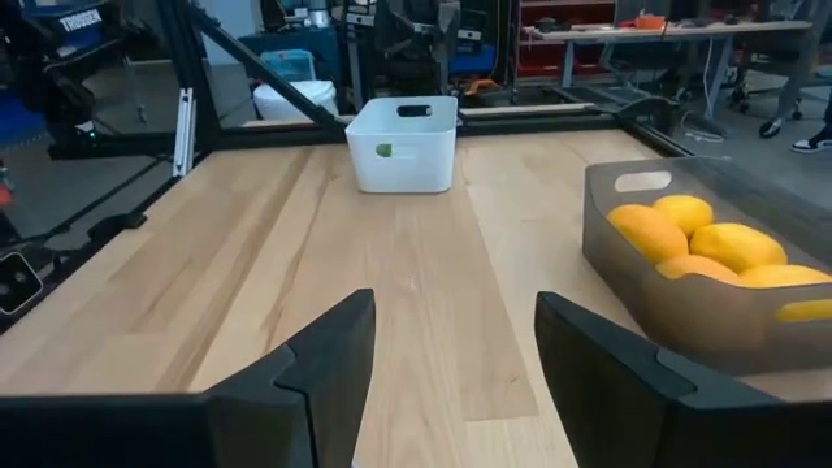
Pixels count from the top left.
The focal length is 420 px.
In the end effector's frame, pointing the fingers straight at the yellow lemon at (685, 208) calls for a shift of 23.1 cm right and 5.3 cm down.
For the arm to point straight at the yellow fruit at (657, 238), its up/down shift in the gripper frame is 6.3 cm down.
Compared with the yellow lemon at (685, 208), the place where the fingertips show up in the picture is lower.
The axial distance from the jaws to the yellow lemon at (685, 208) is 26.7 cm.
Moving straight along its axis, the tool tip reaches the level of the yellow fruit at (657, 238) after 21.9 cm.
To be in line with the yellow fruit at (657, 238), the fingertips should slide 18.2 cm right.
